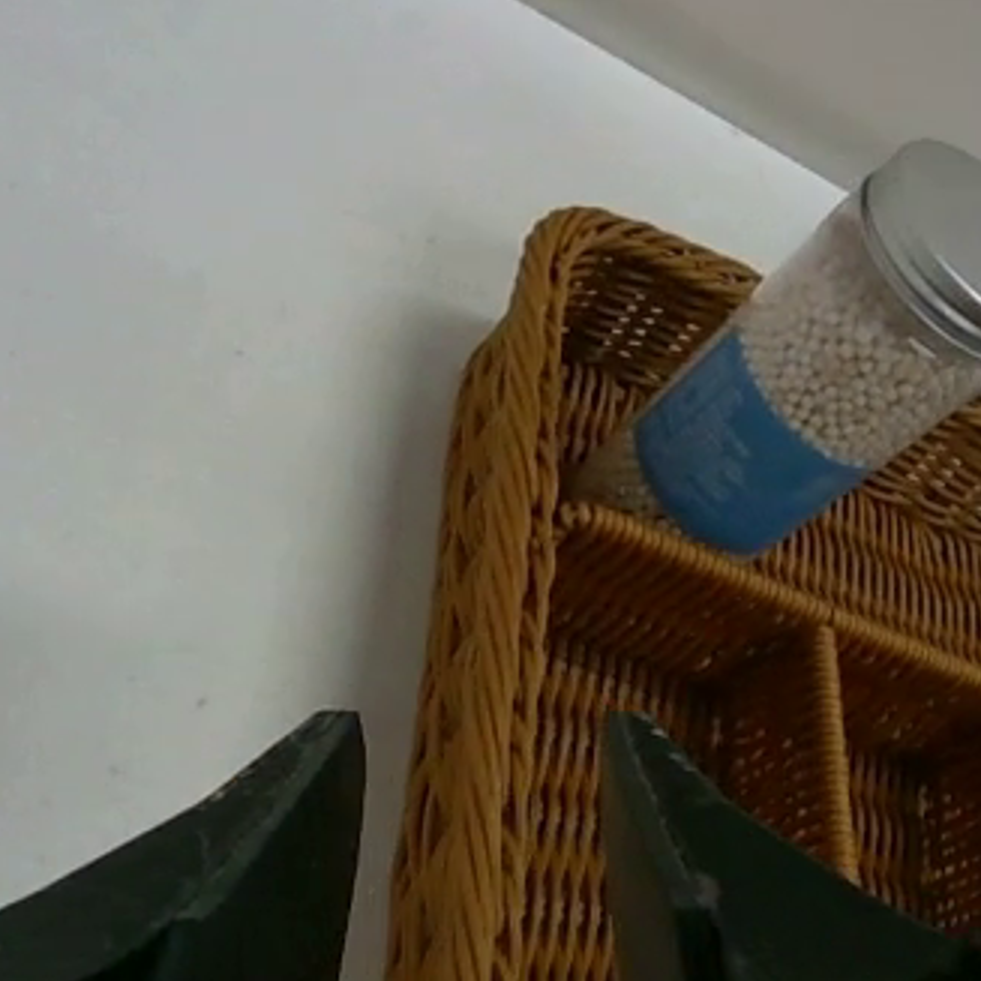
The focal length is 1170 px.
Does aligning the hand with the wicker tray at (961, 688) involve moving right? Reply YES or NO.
YES
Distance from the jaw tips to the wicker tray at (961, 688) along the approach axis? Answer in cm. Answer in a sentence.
Ignoring sideways offset, the wicker tray at (961, 688) is ahead of the fingertips along the approach axis by 12.5 centimetres.
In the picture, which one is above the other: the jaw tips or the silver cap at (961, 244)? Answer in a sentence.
In the picture, the silver cap at (961, 244) is above the jaw tips.
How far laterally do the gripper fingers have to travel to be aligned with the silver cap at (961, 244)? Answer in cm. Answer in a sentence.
The TCP must translate sideways to align with the silver cap at (961, 244), by 10.7 centimetres to the right.
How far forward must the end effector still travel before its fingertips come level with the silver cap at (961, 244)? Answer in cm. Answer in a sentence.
For the fingertips to be even with the silver cap at (961, 244), the arm must advance 15.1 centimetres.
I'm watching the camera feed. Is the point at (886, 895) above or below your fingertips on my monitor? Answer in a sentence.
The point at (886, 895) appears below the fingertips in the picture.
